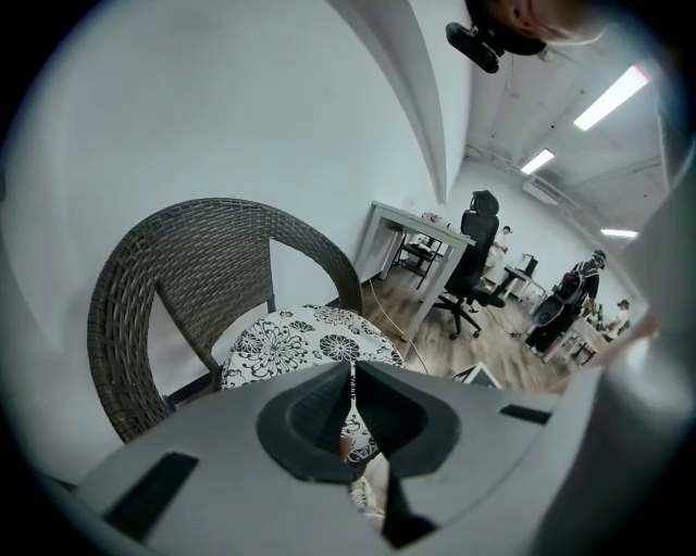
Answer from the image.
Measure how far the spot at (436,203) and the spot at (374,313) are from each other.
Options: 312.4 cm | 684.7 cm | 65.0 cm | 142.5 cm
312.4 cm
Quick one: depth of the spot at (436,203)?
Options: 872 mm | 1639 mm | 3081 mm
3081 mm
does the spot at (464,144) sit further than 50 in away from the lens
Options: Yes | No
Yes
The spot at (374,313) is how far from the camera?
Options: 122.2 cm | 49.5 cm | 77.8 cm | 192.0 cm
122.2 cm
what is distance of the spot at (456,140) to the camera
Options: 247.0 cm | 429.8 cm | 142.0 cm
142.0 cm
